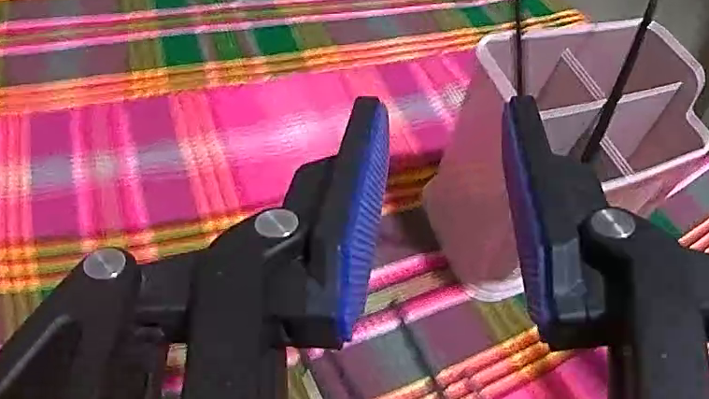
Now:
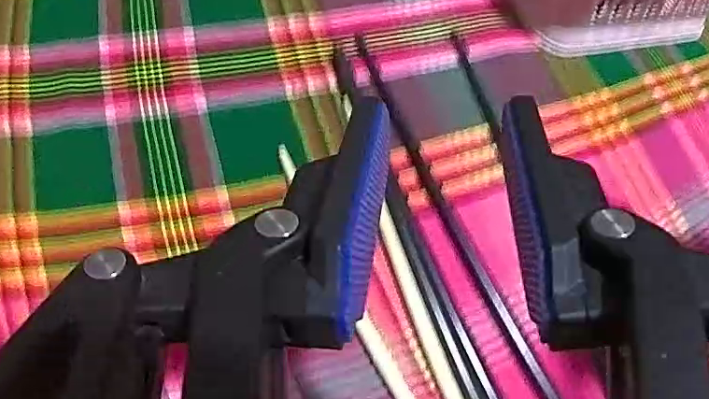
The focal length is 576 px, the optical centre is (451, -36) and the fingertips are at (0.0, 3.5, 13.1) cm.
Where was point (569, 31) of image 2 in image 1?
[498, 281]
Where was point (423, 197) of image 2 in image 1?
out of view
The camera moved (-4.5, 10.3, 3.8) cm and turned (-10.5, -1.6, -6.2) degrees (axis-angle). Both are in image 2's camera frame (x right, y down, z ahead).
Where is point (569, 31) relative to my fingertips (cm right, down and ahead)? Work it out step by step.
Match in image 1: (498, 281)
Lens distortion: too large to triangulate
Estimated depth ≈ 31.6 cm
Right of the camera = (x − centre x) × depth ÷ focal length = (569 − 451) × 31.6 ÷ 576 = 6.5 cm
Down from the camera = (y − centre y) × depth ÷ focal length = (31 − (-36)) × 31.6 ÷ 576 = 3.7 cm
From the fingertips = (right, down, depth) − fingertips = (6.5, 3.7, 31.6) − (0.0, 3.5, 13.1) = (6.5, 0.2, 18.5) cm
Between the fingers? no
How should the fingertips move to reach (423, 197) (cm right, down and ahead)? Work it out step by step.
Match in image 1: out of view, so can't triangulate
Estimated depth ≈ 23.0 cm
Right of the camera ≈ -1.2 cm
Down from the camera ≈ 9.9 cm
From the fingertips = (right, down, depth) − fingertips = (-1.2, 9.9, 23.0) − (0.0, 3.5, 13.1) = (-1.2, 6.4, 9.9) cm
Between the fingers? no
